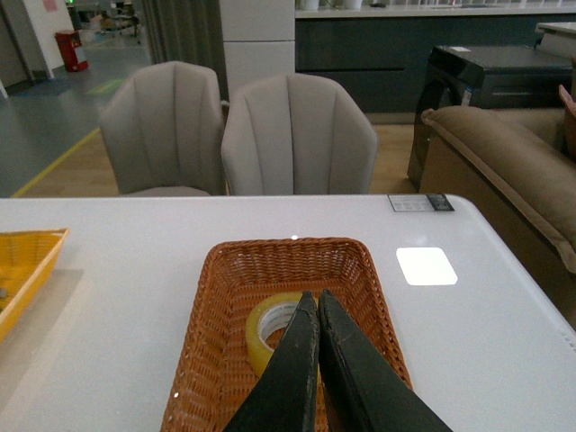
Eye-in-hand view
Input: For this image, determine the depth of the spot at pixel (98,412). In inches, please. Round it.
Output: Roughly 16 in.
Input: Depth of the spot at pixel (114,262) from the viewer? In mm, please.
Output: Roughly 635 mm.
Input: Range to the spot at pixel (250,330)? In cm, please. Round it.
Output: Roughly 42 cm.
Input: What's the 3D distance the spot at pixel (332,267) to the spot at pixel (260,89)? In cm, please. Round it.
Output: Roughly 72 cm.
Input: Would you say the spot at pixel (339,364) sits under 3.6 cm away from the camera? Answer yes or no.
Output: No.
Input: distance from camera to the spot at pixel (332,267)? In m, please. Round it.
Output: Roughly 0.57 m.
